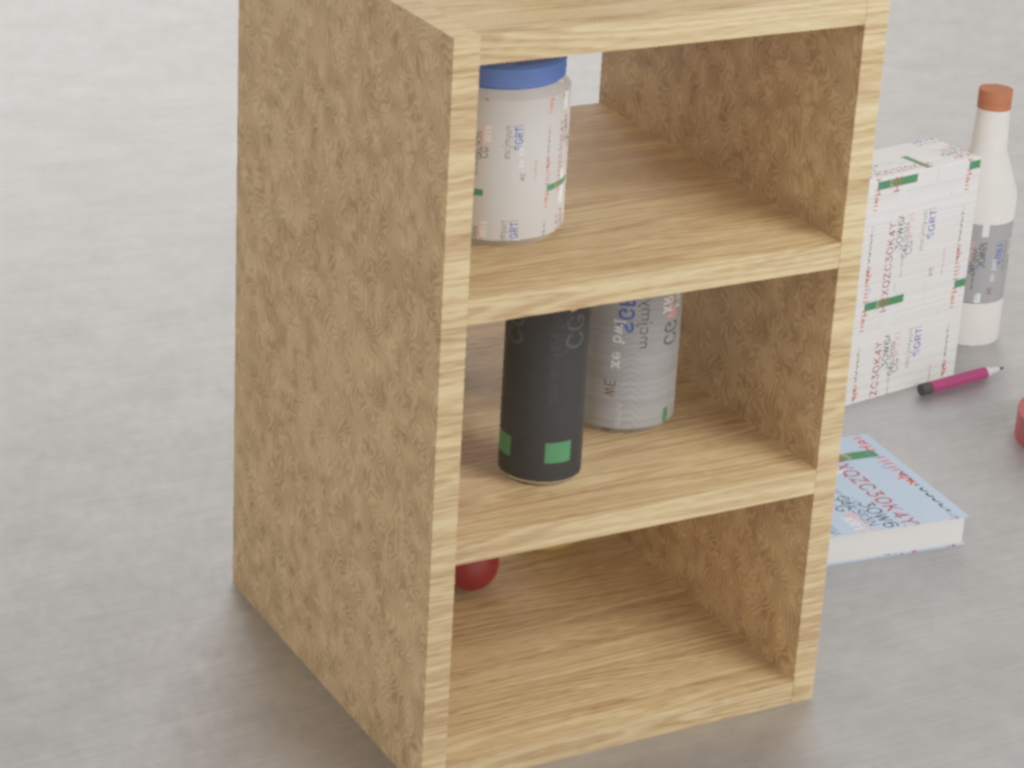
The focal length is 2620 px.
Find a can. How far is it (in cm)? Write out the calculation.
Pixel: (544, 396)
Opposite edges: (501, 392), (585, 397)
Span in pixels = √((585 − 501)² + (397 − 392)²) = 84 px
Actual span ≈ 5.3 cm
Depth = focal length × actual span / span in pixels = 2620 × 5.3 / 84 = 165.3 cm
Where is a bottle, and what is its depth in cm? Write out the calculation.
Pixel: (989, 218)
Opposite edges: (983, 344), (996, 84)
Span in pixels = √((996 − 983)² + (344 − 84)²) = 260 px
Actual span ≈ 23.7 cm
Depth = focal length × actual span / span in pixels = 2620 × 23.7 / 260 = 238.8 cm
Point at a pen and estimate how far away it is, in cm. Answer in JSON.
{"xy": [956, 380], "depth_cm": 226.0}
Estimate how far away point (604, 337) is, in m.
1.697
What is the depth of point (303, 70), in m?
1.627
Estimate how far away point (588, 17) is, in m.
1.494
